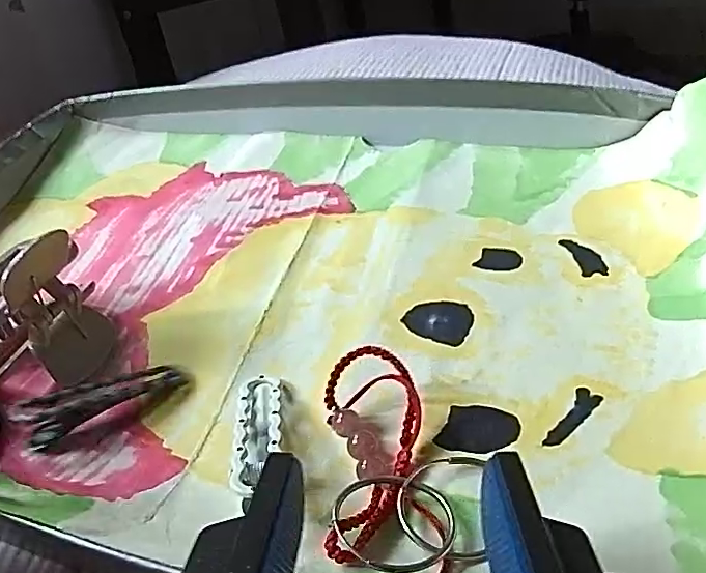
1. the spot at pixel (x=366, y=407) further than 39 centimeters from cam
No.
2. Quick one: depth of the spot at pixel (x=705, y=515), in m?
Close to 0.134 meters.
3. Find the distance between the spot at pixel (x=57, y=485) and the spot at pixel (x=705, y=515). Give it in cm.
Roughly 17.6 centimeters.
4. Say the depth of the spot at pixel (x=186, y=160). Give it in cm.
It's about 32.8 centimeters away.
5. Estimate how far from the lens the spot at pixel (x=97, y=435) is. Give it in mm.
Depth: 181 millimeters.
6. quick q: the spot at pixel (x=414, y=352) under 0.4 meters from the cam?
Yes.
